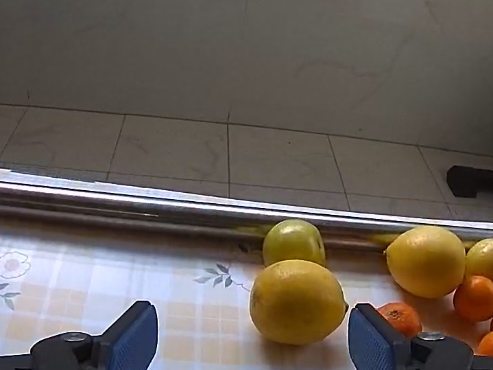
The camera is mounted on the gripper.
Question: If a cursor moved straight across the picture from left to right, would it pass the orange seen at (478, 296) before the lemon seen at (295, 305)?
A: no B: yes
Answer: A

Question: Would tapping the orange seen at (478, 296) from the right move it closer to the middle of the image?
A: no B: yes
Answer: B

